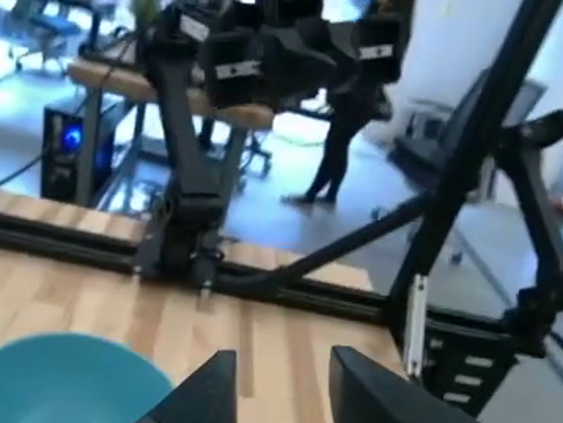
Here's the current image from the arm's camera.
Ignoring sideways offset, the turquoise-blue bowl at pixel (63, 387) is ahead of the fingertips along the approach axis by 0.242 m.
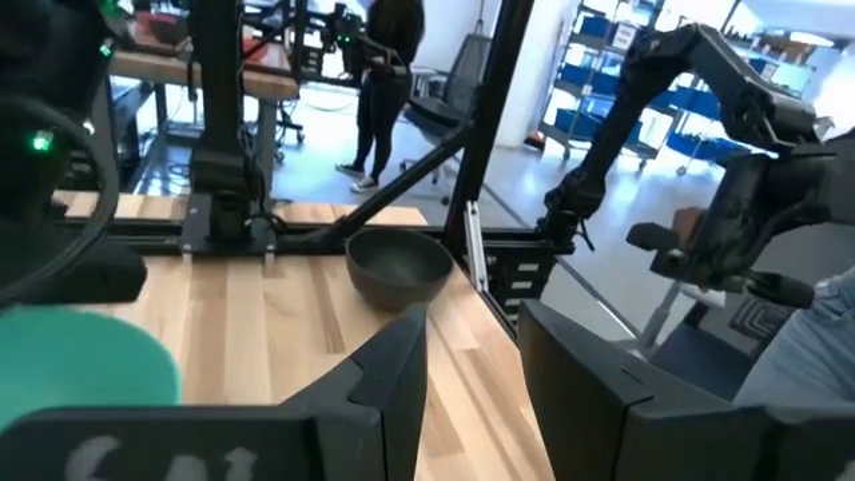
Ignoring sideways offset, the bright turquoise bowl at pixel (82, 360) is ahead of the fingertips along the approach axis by 0.104 m.
